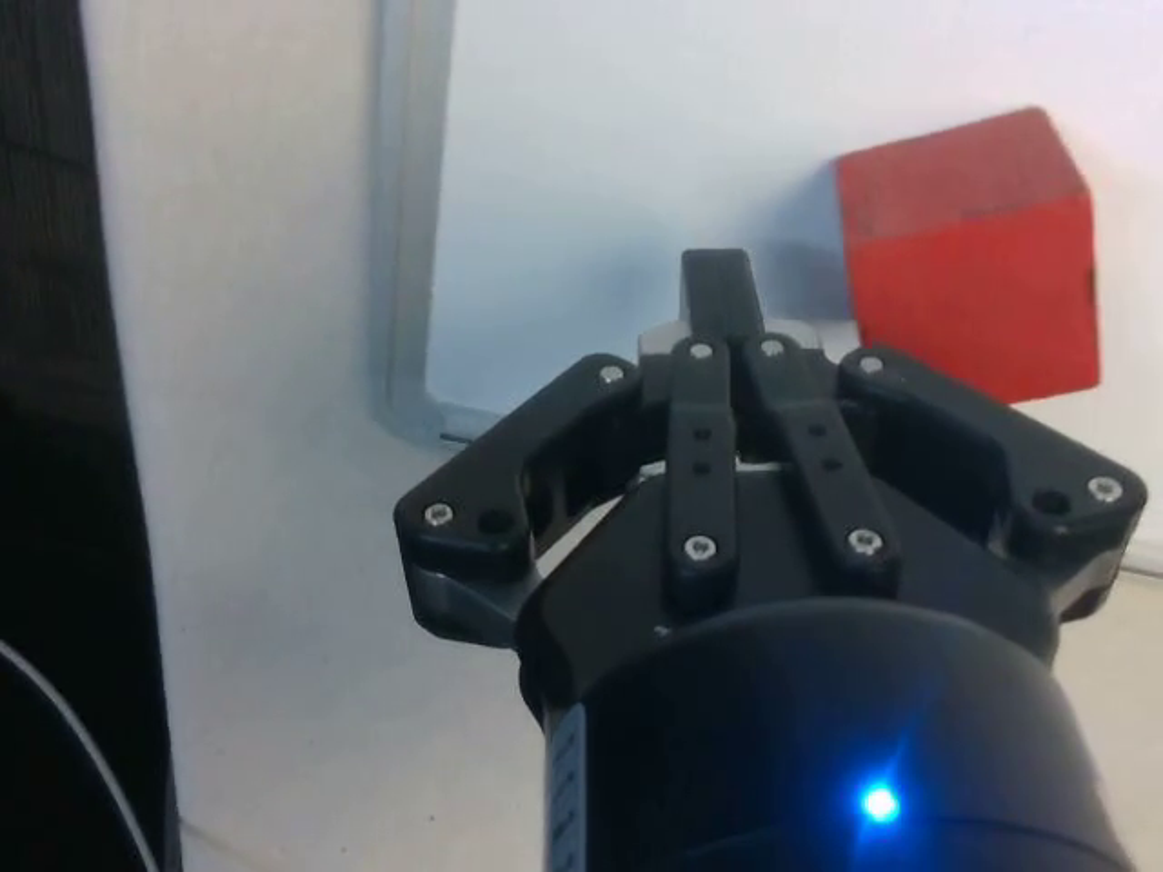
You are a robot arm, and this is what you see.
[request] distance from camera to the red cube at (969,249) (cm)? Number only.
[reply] 23.3
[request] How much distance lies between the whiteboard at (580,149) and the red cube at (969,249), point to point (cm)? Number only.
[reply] 10.4
